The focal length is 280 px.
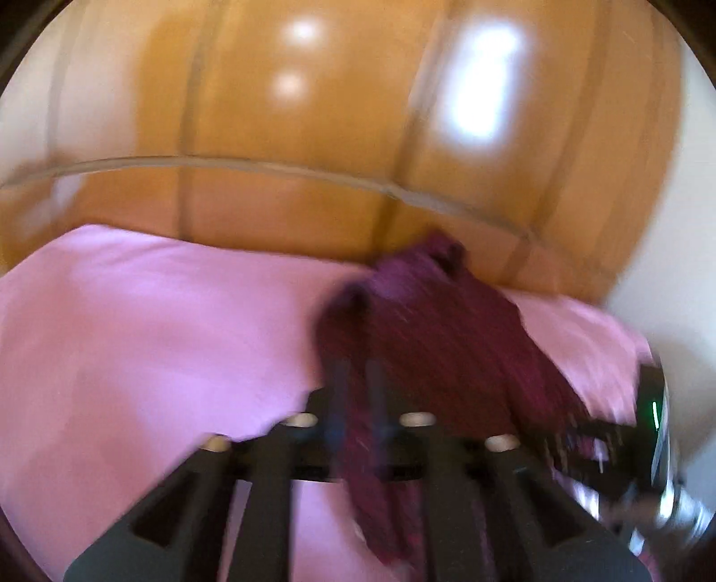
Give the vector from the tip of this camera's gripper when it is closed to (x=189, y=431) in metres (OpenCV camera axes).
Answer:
(-0.150, 0.084, 0.061)

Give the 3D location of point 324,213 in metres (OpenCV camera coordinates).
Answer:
(-0.067, -0.172, 0.531)

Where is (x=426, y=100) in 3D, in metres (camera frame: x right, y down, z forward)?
(0.128, -0.371, 0.403)

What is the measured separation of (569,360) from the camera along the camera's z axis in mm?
430

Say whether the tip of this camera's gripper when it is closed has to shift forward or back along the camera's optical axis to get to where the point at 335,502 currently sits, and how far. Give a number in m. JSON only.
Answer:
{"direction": "forward", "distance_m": 0.058}

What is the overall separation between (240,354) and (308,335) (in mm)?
89

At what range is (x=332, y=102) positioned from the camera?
398mm

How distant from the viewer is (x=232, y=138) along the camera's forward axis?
1.346 feet

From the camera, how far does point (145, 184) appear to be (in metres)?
0.419

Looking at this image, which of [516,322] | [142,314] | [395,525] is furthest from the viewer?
[516,322]

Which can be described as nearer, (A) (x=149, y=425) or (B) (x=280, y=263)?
(A) (x=149, y=425)

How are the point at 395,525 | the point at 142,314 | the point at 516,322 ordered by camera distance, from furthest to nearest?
the point at 516,322 → the point at 142,314 → the point at 395,525

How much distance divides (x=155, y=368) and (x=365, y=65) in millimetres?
550

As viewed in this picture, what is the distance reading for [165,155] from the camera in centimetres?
39.6

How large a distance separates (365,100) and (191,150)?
1.130 feet

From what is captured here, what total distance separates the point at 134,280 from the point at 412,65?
1.911 ft

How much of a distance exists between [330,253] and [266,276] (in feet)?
0.714

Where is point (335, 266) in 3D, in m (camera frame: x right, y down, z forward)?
(-0.038, -0.058, 0.480)

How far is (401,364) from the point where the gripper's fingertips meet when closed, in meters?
0.169

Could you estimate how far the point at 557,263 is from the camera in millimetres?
659

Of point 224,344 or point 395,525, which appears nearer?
point 395,525

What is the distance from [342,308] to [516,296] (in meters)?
0.508

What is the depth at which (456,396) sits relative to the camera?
0.880 ft

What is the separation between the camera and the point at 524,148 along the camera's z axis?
460mm

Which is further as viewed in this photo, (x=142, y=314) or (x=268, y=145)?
(x=268, y=145)

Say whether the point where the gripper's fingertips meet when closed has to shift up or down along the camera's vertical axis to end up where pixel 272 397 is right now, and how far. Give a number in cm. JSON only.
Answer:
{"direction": "down", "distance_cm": 6.3}

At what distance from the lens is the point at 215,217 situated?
500 mm
